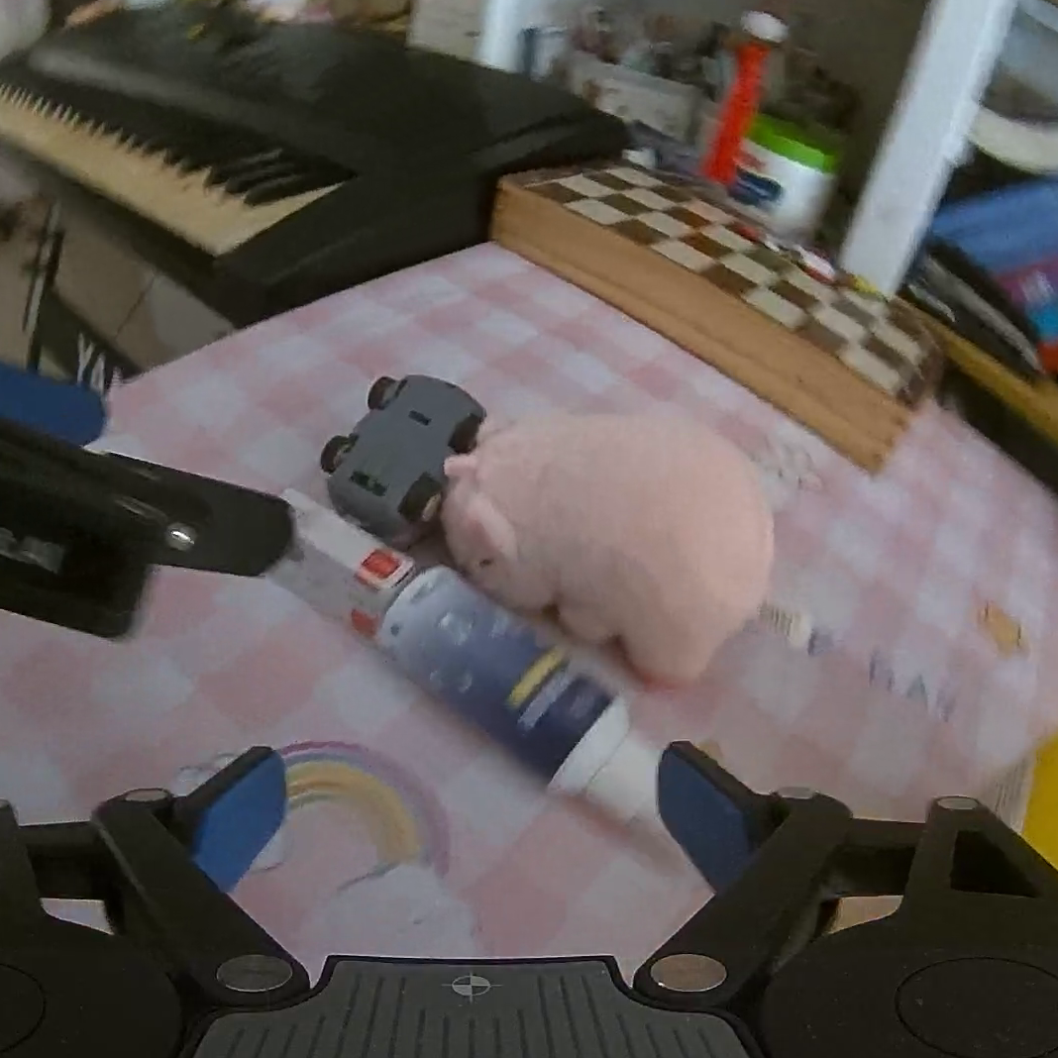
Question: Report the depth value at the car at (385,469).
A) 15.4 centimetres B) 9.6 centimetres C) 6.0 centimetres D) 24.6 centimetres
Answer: D

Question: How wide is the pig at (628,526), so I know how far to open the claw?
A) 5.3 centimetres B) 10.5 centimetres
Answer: B

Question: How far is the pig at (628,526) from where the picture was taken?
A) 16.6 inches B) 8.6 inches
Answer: B

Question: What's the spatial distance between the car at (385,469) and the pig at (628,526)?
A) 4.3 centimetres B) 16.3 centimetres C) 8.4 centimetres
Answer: C

